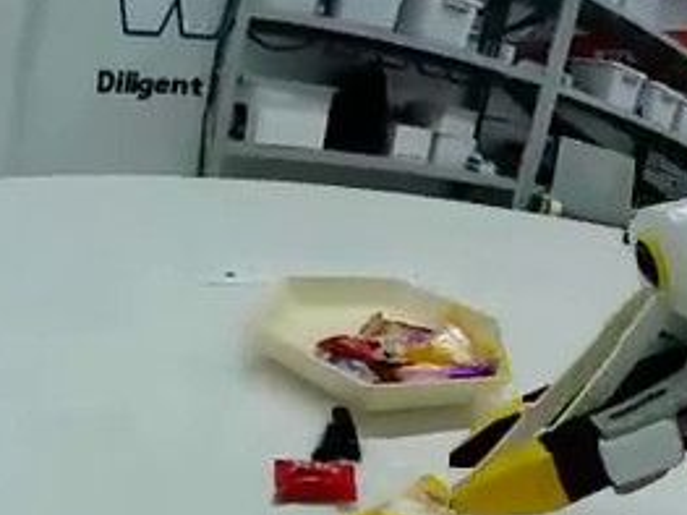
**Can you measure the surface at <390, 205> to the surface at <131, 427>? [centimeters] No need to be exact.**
Around 89 cm, point to point.

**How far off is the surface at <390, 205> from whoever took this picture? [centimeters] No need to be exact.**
Its depth is about 115 cm.

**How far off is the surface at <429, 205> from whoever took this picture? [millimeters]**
Depth: 1212 mm.

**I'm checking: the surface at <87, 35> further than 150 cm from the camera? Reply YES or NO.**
YES

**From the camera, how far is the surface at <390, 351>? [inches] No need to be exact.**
Close to 15 in.

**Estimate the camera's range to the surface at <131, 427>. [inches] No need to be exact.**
It's about 12 in away.

